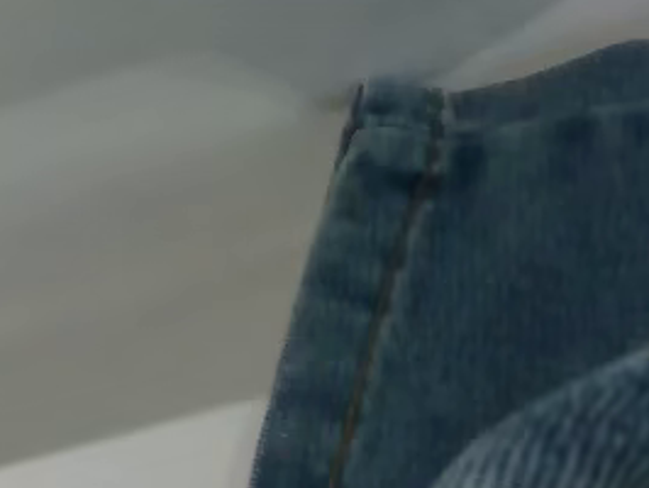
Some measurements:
Prompt: What's the distance from my viewpoint to the point at column 130, row 174, in inches? Reply in plain English.
Response: By my estimate, the point at column 130, row 174 is 11.7 inches from the camera.

Prompt: How far away from the viewer does the point at column 235, row 111 sit, in inches? Reply in plain English.
Response: The distance from the camera to the point at column 235, row 111 is 11.8 inches.

Prompt: depth of the point at column 67, row 457
Report lengths in inches. Reply in plain English.
Response: By my estimate, the point at column 67, row 457 is 11.2 inches from the camera.

Prompt: Depth of the point at column 308, row 179 from the viewer, in inches? Reply in plain English.
Response: From the lens, the point at column 308, row 179 is about 12.0 inches away.

